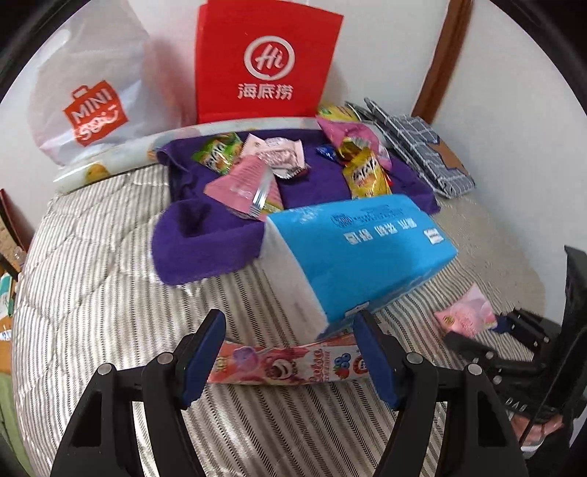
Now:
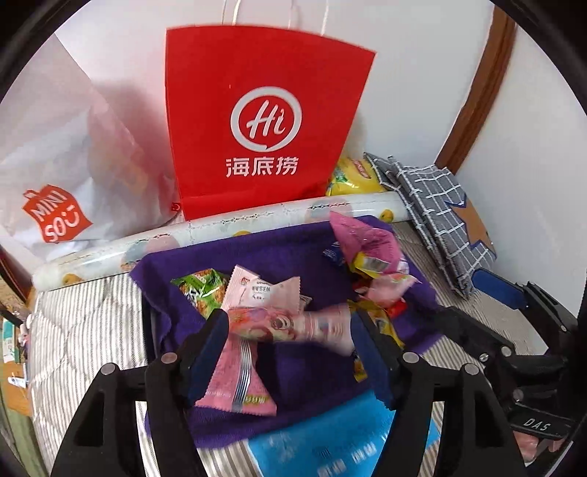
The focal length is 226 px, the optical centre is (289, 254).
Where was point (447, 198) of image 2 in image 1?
[421, 136]
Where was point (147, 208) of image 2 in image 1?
[172, 120]
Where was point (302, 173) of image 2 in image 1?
[295, 99]
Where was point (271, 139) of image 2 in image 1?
[273, 71]
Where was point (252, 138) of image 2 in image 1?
[259, 69]
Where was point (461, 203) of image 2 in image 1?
[435, 141]
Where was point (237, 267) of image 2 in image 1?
[250, 134]
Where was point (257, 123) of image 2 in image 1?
[263, 59]
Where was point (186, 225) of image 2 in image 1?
[207, 124]
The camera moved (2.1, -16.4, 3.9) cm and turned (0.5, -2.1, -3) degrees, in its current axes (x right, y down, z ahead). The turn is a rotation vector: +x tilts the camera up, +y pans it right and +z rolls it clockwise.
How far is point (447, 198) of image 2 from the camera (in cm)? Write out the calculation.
In image 1: (421, 136)
Lens distortion: too large to triangulate
Depth: about 42.4 cm
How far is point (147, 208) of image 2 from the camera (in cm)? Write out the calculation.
In image 1: (172, 120)
Lens distortion: too large to triangulate
Depth: about 25.1 cm
